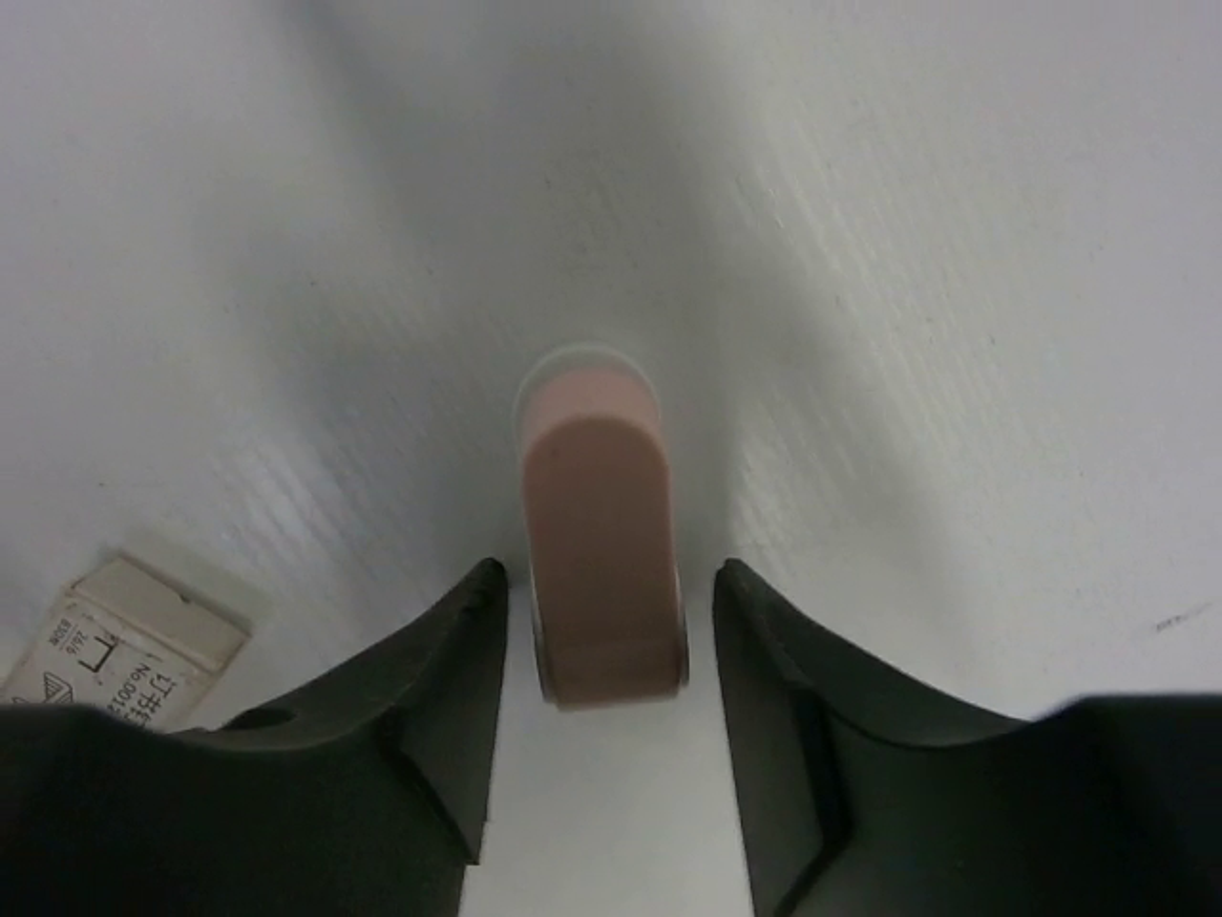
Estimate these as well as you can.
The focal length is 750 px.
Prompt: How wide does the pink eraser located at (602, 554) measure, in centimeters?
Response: 2.3 centimeters

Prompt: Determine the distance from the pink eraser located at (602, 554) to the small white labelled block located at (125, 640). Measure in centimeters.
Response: 8.9 centimeters

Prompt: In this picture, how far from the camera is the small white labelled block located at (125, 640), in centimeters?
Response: 13.3 centimeters

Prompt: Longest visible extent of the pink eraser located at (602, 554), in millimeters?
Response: 63 millimeters

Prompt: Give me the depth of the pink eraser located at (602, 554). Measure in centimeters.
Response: 11.9 centimeters

